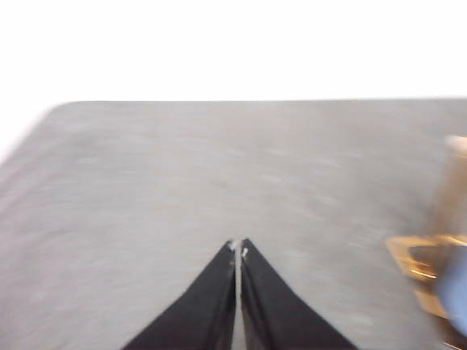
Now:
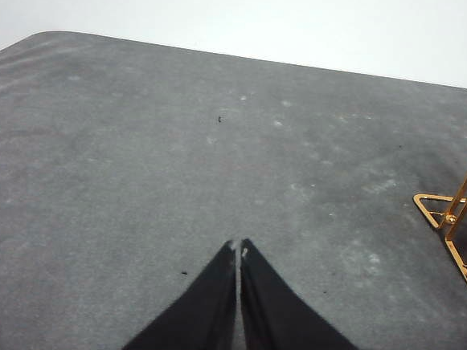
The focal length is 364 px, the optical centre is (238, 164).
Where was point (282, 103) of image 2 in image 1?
[274, 152]
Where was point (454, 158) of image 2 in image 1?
[435, 191]
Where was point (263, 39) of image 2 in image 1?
[251, 85]
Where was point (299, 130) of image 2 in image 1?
[290, 183]
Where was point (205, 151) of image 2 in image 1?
[207, 223]
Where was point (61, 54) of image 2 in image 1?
[73, 132]
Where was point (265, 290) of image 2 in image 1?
on the gripper
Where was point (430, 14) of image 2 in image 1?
[405, 40]
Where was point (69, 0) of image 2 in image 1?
[72, 77]
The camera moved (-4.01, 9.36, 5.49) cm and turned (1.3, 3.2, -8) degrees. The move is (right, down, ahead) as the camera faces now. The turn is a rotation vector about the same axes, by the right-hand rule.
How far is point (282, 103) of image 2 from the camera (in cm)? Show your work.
Match in image 1: (274, 152)
Lens distortion: small
Corrected for the turn = (274, 152) rotated by (-1.3, -3.2, 8) degrees = (254, 164)
Parallax in y = 164 - 103 = 61 px
Pixels from centre = 164 - 164 = 0 px
Depth = (focal length * move down - pixels from centre * move ahead) / parallax = (364 * 9.36 - 0 * 5.49) / 61 = (3407.04 - 0) / 61 = 3407.04 / 61 = 55.9 cm
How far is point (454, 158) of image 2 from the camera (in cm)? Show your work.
Match in image 1: (435, 191)
Lens distortion: small
Corrected for the turn = (435, 191) rotated by (-1.3, -3.2, 8) degrees = (404, 224)
Parallax in y = 224 - 158 = 66 px
Pixels from centre = 224 - 164 = 60 px
Depth = (focal length * move down - pixels from centre * move ahead) / parallax = (364 * 9.36 - 60 * 5.49) / 66 = (3407.04 - 329.4) / 66 = 3077.64 / 66 = 46.6 cm
